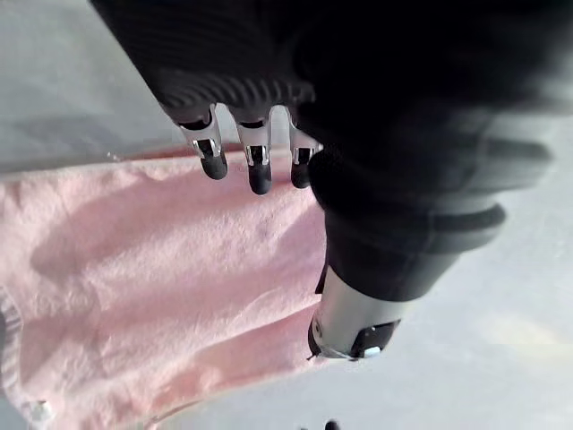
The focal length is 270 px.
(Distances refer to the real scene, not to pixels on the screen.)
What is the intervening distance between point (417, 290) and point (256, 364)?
0.330 metres

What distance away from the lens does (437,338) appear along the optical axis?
0.407m

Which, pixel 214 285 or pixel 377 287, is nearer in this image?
pixel 377 287

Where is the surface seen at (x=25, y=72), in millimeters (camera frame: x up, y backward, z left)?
(144, -250, 249)

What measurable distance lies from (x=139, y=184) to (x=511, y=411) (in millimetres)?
699

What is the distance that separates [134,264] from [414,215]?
0.302 meters

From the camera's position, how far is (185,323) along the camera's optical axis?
317 mm

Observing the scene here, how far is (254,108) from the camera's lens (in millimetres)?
82

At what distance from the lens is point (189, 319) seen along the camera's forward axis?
31.7cm

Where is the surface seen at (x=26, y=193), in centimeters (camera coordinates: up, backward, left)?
(3.2, -25.6, 25.1)

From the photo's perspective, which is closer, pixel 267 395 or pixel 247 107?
pixel 247 107

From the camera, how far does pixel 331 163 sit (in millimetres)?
66

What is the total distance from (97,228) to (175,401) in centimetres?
23.7

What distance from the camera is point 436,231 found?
6.1cm

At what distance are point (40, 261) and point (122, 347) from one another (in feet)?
0.407

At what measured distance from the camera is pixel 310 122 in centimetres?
6.8

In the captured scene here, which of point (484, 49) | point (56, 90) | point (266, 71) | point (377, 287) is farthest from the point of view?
point (56, 90)

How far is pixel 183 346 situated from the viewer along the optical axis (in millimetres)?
323

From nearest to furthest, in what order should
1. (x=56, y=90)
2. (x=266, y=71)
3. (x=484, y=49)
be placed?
(x=484, y=49), (x=266, y=71), (x=56, y=90)

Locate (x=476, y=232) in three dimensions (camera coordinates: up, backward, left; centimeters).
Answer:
(-0.1, -6.4, -4.3)

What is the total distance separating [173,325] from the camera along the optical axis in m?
0.315

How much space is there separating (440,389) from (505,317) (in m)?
0.152
